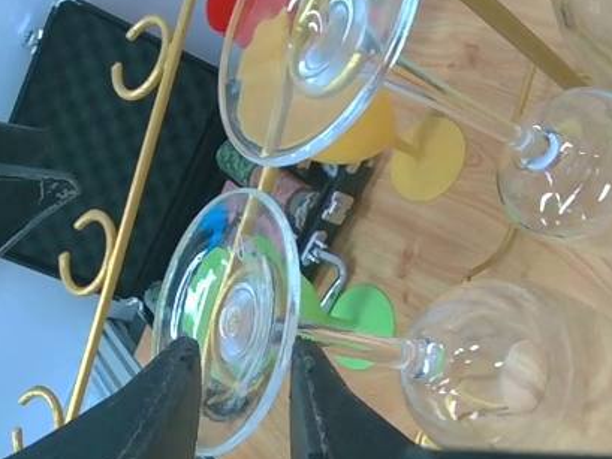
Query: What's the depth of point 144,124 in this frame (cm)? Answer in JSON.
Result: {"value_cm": 72.3}
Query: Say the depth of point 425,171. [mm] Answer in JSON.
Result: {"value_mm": 561}
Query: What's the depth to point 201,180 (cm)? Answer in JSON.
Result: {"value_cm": 74.1}
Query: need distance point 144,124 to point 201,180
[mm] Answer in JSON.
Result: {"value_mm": 89}
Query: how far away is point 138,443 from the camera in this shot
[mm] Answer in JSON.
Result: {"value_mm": 84}
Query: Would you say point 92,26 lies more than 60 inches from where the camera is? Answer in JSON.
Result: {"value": false}
